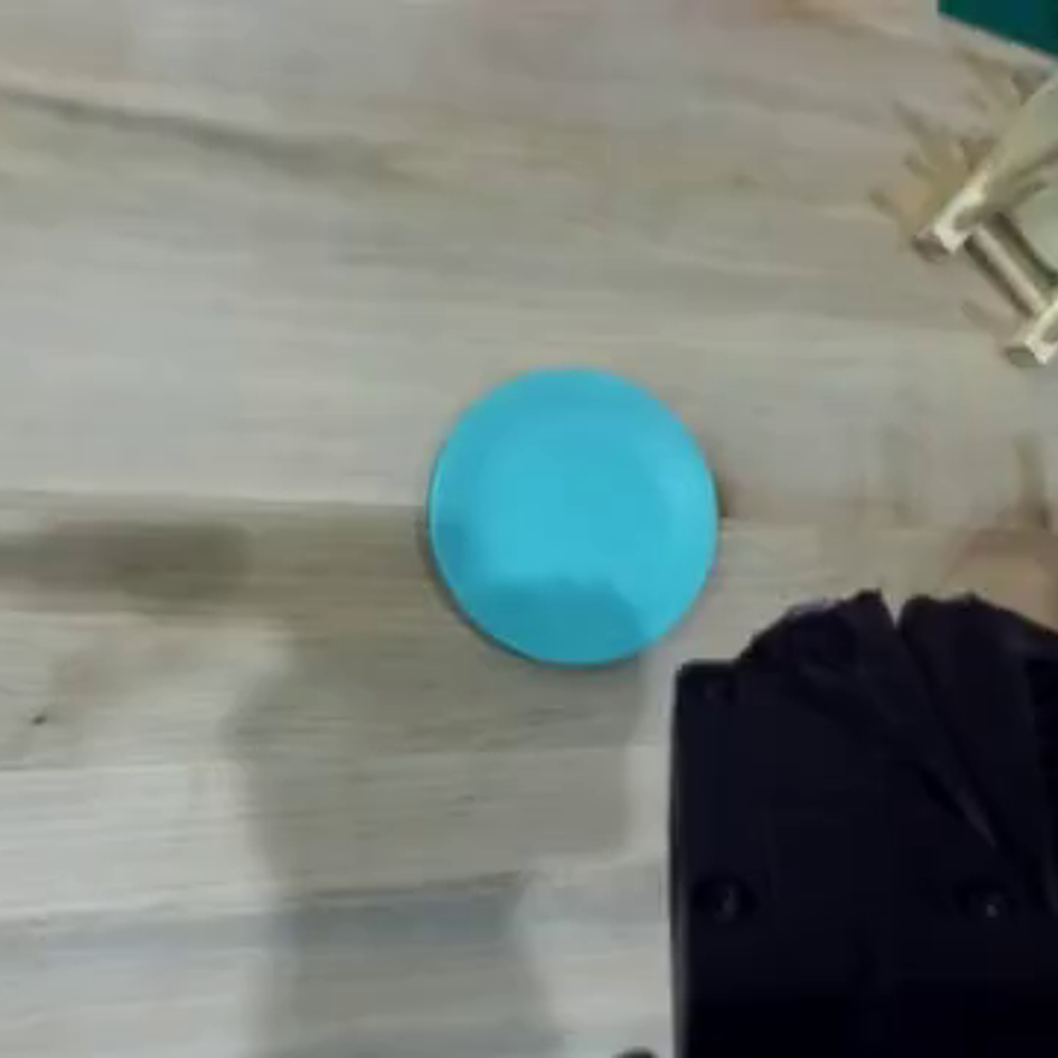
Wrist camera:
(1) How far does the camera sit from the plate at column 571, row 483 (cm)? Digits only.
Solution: 41.9
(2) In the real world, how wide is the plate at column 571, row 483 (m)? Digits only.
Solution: 0.114
